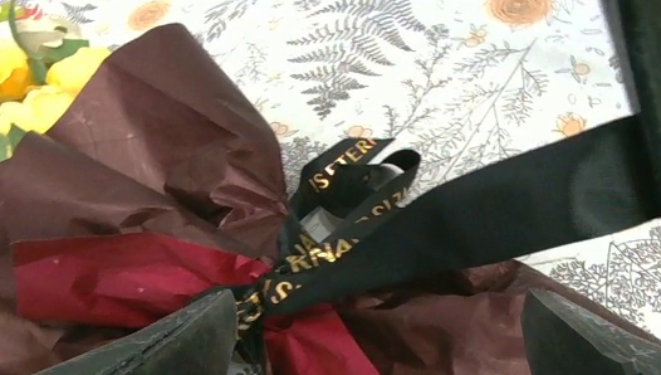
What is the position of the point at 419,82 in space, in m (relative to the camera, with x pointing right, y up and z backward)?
(0.061, 0.070, -0.369)

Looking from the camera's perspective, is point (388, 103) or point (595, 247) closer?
point (595, 247)

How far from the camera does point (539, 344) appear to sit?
12.4cm

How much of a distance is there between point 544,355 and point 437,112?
24.6 centimetres

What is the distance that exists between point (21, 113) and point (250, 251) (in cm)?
16.5

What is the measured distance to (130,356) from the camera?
9.5cm

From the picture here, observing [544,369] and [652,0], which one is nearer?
[652,0]

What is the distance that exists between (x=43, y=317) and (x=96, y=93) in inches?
4.80

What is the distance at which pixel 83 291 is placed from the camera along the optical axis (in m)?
0.23

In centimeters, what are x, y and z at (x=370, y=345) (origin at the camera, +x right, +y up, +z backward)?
(1.7, -6.7, -22.4)

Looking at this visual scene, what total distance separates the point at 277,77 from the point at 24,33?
0.17m

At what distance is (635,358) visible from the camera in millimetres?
86

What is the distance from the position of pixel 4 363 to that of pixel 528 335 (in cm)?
22.9

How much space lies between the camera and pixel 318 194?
12.77 inches

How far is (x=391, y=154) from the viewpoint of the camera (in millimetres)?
340

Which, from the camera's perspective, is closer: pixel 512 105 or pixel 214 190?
pixel 214 190

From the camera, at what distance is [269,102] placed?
39.6cm

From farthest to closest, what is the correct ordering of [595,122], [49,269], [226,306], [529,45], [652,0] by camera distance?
[529,45]
[595,122]
[49,269]
[226,306]
[652,0]

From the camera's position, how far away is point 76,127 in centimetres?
29.6

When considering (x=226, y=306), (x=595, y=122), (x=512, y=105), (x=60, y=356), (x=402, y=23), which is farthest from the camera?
(x=402, y=23)

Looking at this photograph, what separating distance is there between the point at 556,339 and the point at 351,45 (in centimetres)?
32.6

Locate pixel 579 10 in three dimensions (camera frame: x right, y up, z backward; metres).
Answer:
(0.172, 0.122, -0.367)

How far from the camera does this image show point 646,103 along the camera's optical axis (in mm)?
101
